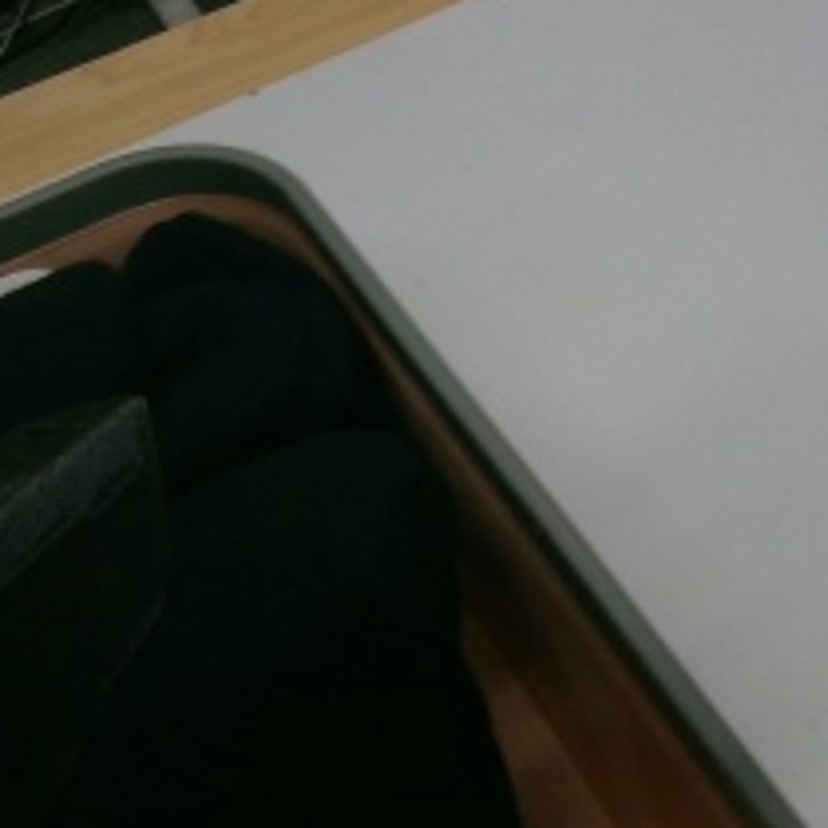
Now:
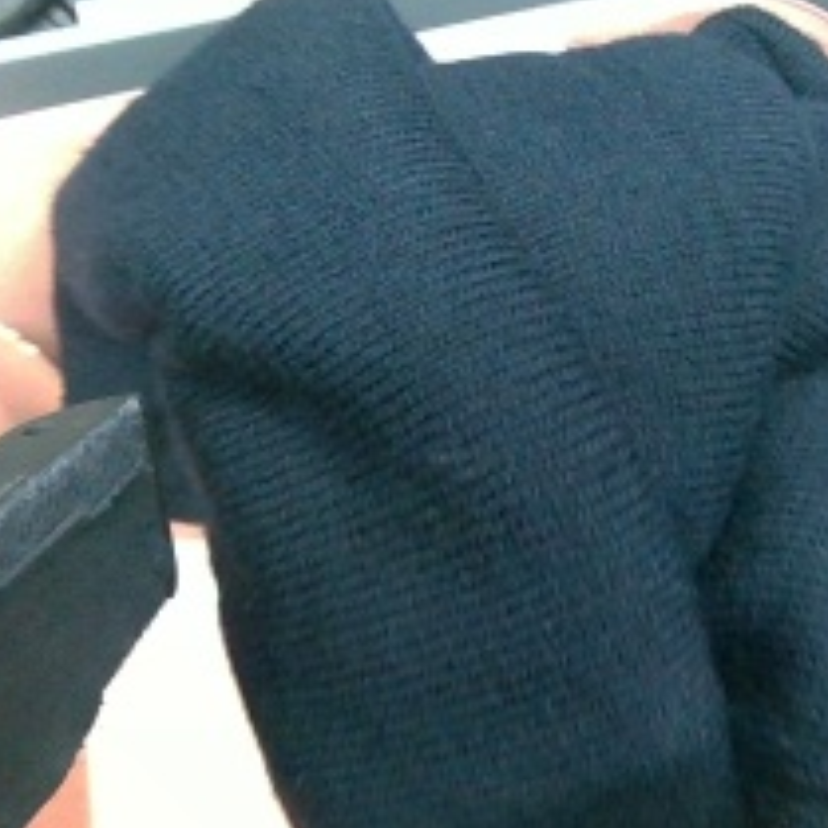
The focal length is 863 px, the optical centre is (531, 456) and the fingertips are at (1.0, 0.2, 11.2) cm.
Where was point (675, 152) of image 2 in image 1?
[11, 367]
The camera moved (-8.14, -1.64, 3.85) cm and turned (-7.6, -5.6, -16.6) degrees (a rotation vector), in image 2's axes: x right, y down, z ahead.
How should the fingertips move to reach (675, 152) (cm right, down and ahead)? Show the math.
In image 1: (11, 367)
Lens distortion: small
Corrected for the turn = (11, 367) rotated by (7.6, 5.6, 16.6) degrees = (166, 126)
Shift in x = 166 - 675 = -509 px
Pixels from centre = 166 - 531 = -365 px
Depth = (focal length × move right - pixels from centre × move ahead) / shift = (863 × (-8.14) - (-365) × 3.85) / (-509) = (-7024.82 - (-1405.25)) / (-509) = -5619.57 / (-509) = 11.0 cm
Right of the camera = (x - centre x) × depth / focal length = (675 - 531) × 11.0 / 863 = 1.8 cm
Down from the camera = (y - centre y) × depth / focal length = (152 - 456) × 11.0 / 863 = -3.9 cm
Offset = (right, down, depth) - fingertips = (1.8, -3.9, 11.0) - (1.0, 0.2, 11.2) = (0.8, -4.1, -0.2) cm
Is that point where the fingertips would close? no
